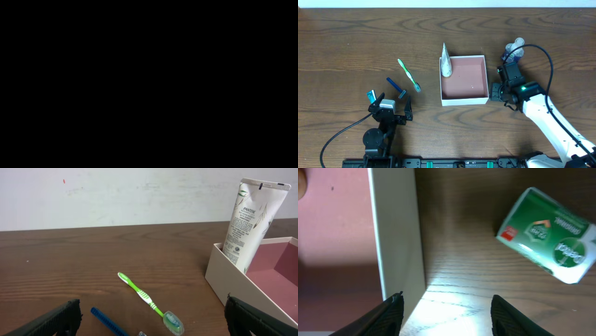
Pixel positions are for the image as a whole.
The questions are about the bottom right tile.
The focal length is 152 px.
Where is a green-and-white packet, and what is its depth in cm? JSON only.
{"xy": [547, 236], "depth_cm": 13.6}
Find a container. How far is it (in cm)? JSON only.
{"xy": [396, 233], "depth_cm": 11.9}
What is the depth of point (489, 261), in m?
0.174
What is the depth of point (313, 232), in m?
0.195
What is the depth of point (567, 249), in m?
0.134
